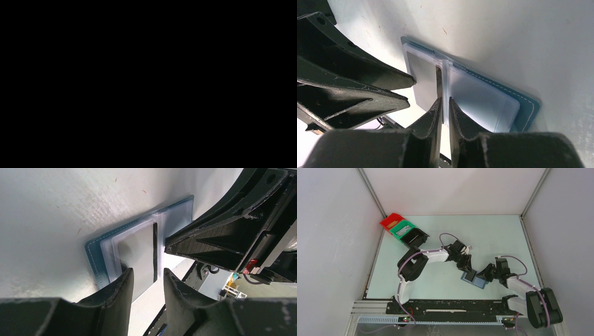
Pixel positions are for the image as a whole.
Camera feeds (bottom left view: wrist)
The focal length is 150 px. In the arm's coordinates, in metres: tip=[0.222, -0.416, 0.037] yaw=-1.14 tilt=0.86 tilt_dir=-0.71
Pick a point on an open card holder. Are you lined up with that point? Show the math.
Open card holder: pixel (91, 252)
Spot straight below the gripper: (131, 260)
Offset right in the picture ~ -0.039 m
Offset up in the picture ~ 0.028 m
Picture right, in the arm's axes = (cos(yaw), sin(yaw)) = (cos(-1.14), sin(-1.14)) = (0.418, -0.909)
Picture up, in the arm's axes = (-sin(yaw), cos(yaw)) = (0.909, 0.418)
Move = offset right * picture right + offset up * picture up = -0.039 * (0.418, -0.909) + 0.028 * (0.909, 0.418) = (0.009, 0.047) m
Target = tip + move = (0.222, -0.416) + (0.009, 0.047) = (0.231, -0.369) m
Distance to move = sqrt(0.009**2 + 0.047**2) = 0.048 m
Lined up (within 0.02 m)? 0.048 >= 0.02, so no
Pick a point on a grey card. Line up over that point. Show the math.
Grey card: pixel (138, 252)
Spot straight below the gripper: (131, 260)
Offset right in the picture ~ 0.011 m
Offset up in the picture ~ 0.006 m
Picture right, in the arm's axes = (cos(yaw), sin(yaw)) = (cos(-1.14), sin(-1.14)) = (0.418, -0.909)
Picture up, in the arm's axes = (-sin(yaw), cos(yaw)) = (0.909, 0.418)
Move = offset right * picture right + offset up * picture up = 0.011 * (0.418, -0.909) + 0.006 * (0.909, 0.418) = (0.010, -0.007) m
Target = tip + move = (0.222, -0.416) + (0.010, -0.007) = (0.232, -0.423) m
Distance to move = sqrt(0.010**2 + (-0.007)**2) = 0.012 m
Lined up before the move (within 0.02 m)? 0.012 < 0.02, so yes
